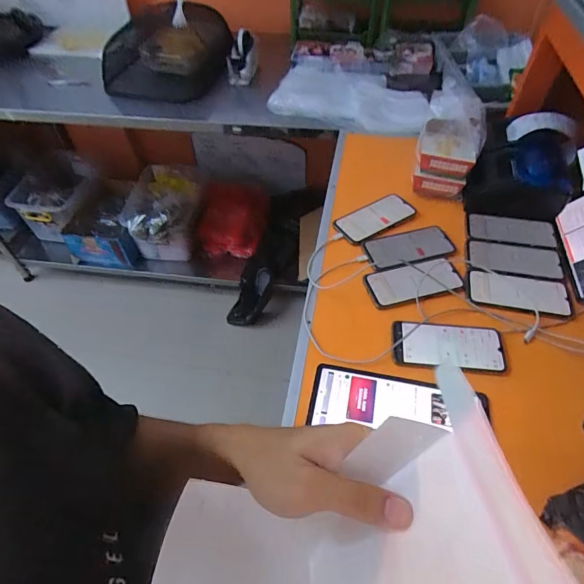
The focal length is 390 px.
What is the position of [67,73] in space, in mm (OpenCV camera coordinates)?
(-681, -662, 1200)

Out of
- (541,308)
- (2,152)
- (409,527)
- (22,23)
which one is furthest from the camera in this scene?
(2,152)

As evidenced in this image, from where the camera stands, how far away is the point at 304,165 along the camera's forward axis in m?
1.970

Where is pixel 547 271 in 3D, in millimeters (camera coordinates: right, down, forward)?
(456, -37, 699)

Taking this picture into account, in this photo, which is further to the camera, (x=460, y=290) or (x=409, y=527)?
(x=460, y=290)

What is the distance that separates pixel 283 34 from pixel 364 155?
2.514ft

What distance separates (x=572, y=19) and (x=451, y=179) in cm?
37.8

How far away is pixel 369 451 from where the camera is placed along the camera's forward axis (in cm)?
22.8

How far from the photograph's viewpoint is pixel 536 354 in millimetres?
612

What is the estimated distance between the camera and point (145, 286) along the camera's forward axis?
175.5 centimetres

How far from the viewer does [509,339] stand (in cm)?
63.2

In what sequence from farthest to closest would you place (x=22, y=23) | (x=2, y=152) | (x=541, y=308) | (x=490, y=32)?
1. (x=2, y=152)
2. (x=22, y=23)
3. (x=490, y=32)
4. (x=541, y=308)

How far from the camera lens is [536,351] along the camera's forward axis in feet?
2.014

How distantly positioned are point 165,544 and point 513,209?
83.1 cm

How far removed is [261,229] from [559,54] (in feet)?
3.937

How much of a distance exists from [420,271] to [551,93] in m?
0.572

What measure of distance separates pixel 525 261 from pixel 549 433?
0.310 m

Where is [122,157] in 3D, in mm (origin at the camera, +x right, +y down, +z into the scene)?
(-842, -670, 1966)

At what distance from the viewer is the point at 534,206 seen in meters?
0.781

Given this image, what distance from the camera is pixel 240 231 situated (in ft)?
5.937

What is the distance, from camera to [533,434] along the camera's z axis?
0.566 m

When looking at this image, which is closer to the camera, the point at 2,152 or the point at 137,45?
the point at 137,45

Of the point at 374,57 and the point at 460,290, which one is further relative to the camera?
the point at 374,57
